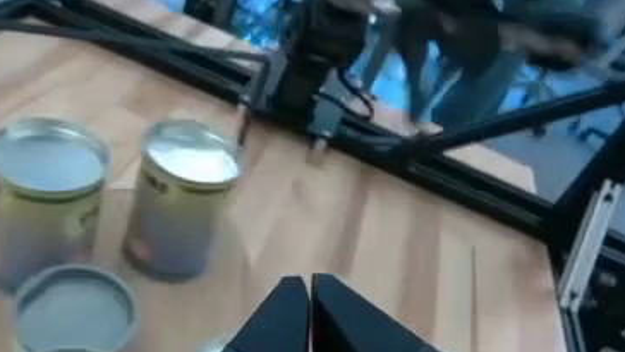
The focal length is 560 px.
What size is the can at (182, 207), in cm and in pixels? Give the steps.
Actual size ~ 11.2 cm
Edge pixels: (169, 279), (198, 122)
Apparent size = sqrt((198 - 169)**2 + (279 - 122)**2) = 160 px
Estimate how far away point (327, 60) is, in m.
0.661
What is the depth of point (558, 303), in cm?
60.5
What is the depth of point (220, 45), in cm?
81.7
